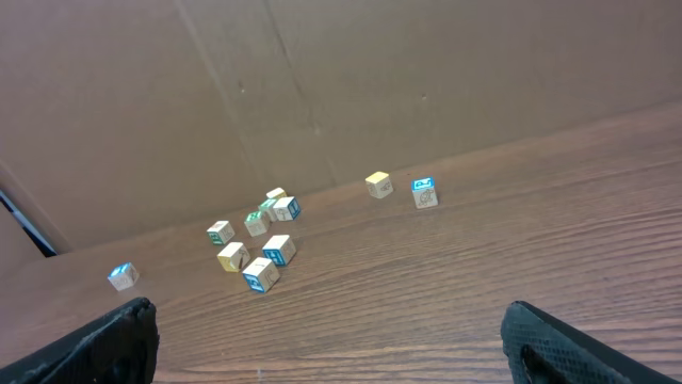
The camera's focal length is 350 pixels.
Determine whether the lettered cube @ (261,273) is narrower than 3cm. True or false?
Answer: false
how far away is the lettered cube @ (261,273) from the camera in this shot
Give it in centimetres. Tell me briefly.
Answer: The scene depth at the lettered cube @ (261,273) is 43.1cm.
